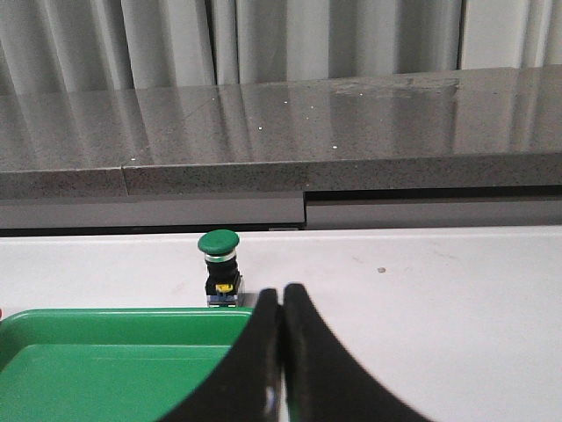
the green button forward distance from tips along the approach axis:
10.2 in
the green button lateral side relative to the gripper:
left
